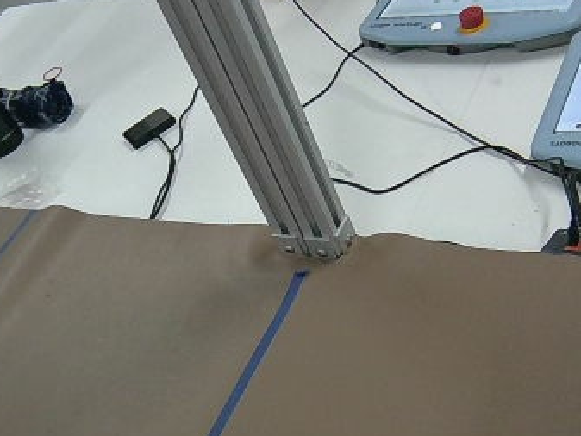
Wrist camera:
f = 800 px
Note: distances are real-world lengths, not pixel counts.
[INFO] the point at (431,12) ↔ the point at (140,236) distance: 51.3 centimetres
[INFO] the point at (140,236) depth beyond the point at (319,168): 17.8 centimetres
[INFO] the point at (42,428) depth: 66.9 centimetres
[INFO] the point at (112,226) camera range: 85.0 centimetres
[INFO] the point at (511,431) / the point at (112,226) distance: 49.0 centimetres
[INFO] farthest of the point at (431,95) and the point at (511,431): the point at (431,95)
[INFO] the point at (431,12) distance from lens: 107.7 centimetres
